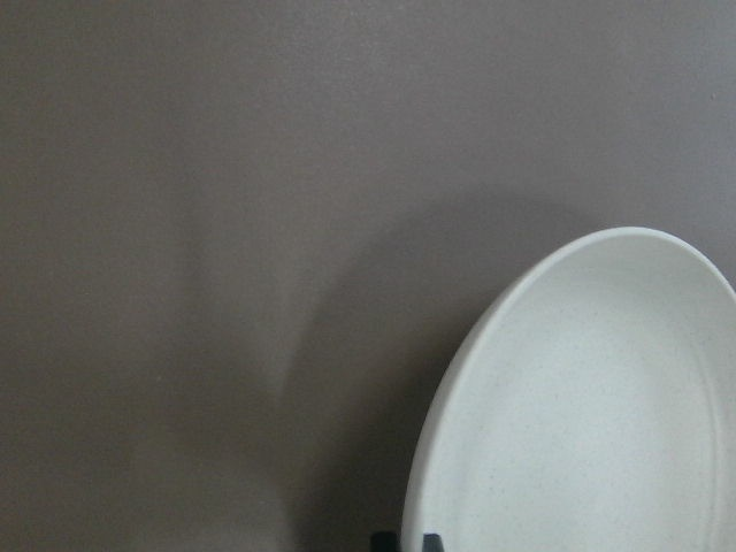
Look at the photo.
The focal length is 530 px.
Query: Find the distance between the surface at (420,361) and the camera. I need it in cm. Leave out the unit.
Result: 18.7
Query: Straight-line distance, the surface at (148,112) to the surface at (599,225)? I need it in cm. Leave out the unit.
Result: 18.0
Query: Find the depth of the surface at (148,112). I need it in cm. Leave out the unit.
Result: 15.3
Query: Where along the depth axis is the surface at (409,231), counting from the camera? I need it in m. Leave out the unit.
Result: 0.188
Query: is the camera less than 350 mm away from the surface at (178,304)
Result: yes
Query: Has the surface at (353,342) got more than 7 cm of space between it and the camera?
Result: yes
